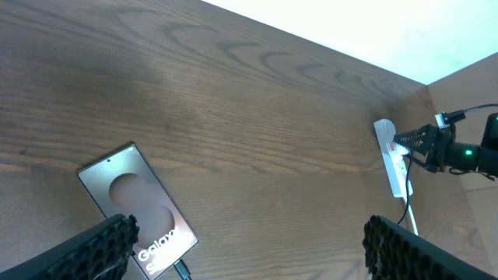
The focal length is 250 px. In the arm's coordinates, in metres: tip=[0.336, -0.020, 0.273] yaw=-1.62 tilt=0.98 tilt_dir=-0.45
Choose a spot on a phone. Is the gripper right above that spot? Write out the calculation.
Phone: at (120, 181)
Spot straight below the gripper: (136, 242)
Gap right in the picture ≈ -0.033 m
Gap up in the picture ≈ 0.071 m
Picture right, in the arm's axes = (cos(yaw), sin(yaw)) = (cos(-1.62), sin(-1.62)) = (-0.049, -0.999)
Picture up, in the arm's axes = (-sin(yaw), cos(yaw)) = (0.999, -0.049)
Move = gap right · picture right + gap up · picture up = -0.033 · (-0.049, -0.999) + 0.071 · (0.999, -0.049) = (0.073, 0.029) m
New position = tip + move = (0.336, -0.020) + (0.073, 0.029) = (0.409, 0.009) m
Length of the move = √(0.073² + 0.029²) = 0.079 m
Lined up (within 0.02 m)? 0.079 ≥ 0.02, so no
